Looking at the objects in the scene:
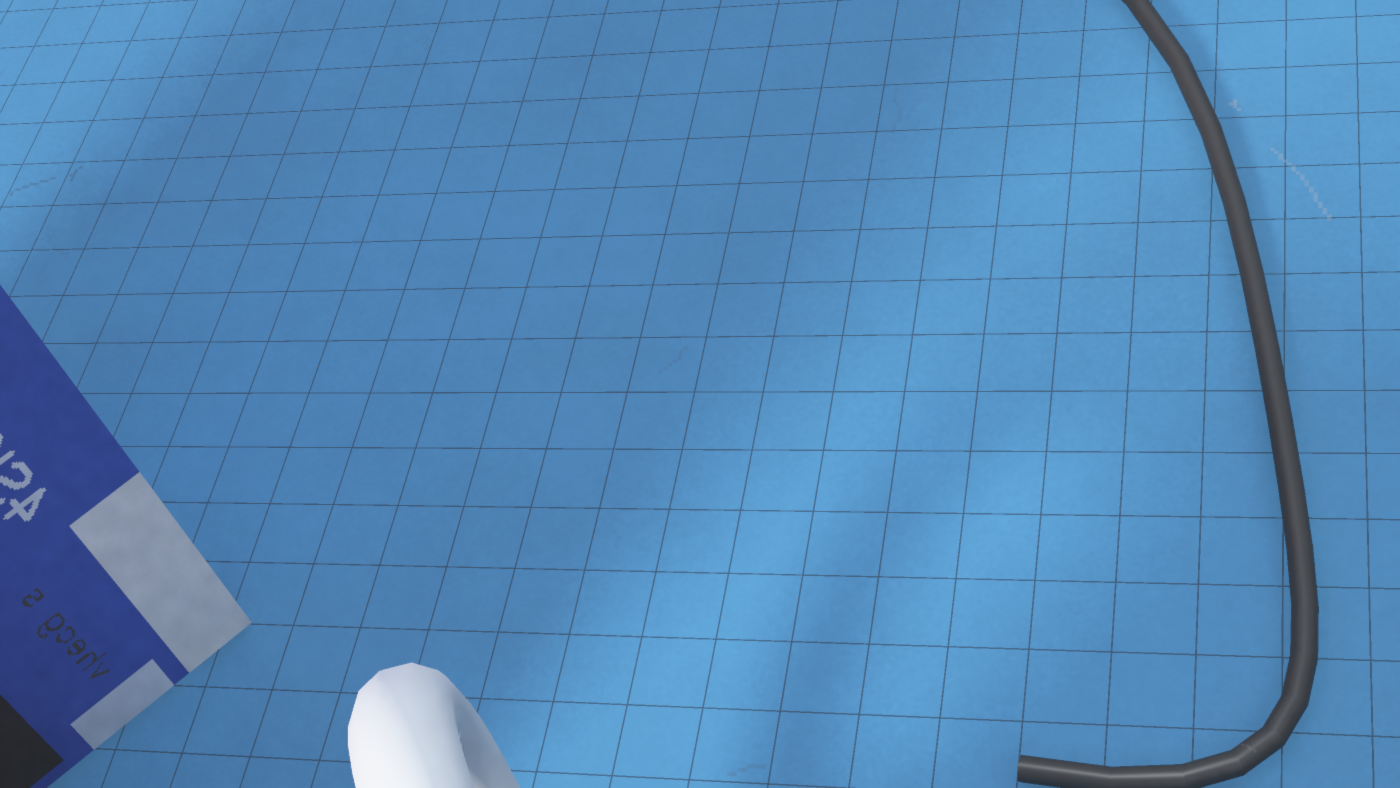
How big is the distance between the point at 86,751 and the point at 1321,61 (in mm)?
194

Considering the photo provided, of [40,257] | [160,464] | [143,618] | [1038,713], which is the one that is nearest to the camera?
[1038,713]

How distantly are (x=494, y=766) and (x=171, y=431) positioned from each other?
4.52 inches

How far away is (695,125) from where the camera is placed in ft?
1.038

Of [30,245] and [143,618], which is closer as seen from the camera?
[143,618]

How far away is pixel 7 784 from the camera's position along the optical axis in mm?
262

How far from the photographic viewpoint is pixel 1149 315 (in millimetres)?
274

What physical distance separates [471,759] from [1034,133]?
0.141 meters

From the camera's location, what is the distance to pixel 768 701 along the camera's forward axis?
25.1cm

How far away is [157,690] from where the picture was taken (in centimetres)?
27.1

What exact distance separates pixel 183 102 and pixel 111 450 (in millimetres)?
119

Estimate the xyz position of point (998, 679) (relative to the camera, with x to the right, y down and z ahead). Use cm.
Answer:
(3.5, 3.4, 24.6)

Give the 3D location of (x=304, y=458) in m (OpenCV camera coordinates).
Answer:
(-0.056, 0.009, 0.293)

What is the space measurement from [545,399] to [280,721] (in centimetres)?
5.7

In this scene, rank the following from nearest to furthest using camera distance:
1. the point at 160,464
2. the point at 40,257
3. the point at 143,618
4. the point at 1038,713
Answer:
the point at 1038,713 → the point at 143,618 → the point at 160,464 → the point at 40,257

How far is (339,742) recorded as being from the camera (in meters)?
0.262

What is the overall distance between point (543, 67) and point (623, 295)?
0.176 ft

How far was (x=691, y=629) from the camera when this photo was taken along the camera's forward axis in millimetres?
260

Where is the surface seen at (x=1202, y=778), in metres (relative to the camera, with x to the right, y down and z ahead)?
(0.056, 0.043, 0.230)

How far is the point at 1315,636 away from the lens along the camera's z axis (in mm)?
237

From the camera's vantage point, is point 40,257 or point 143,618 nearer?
point 143,618

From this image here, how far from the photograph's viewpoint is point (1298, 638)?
0.237m

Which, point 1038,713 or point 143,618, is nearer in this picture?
point 1038,713
